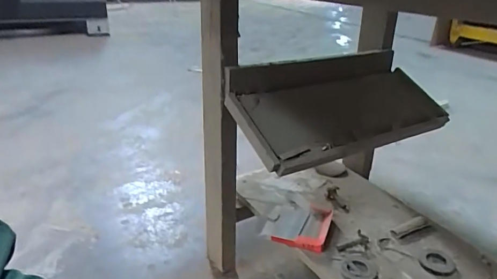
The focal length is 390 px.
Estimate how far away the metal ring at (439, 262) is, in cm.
74.1
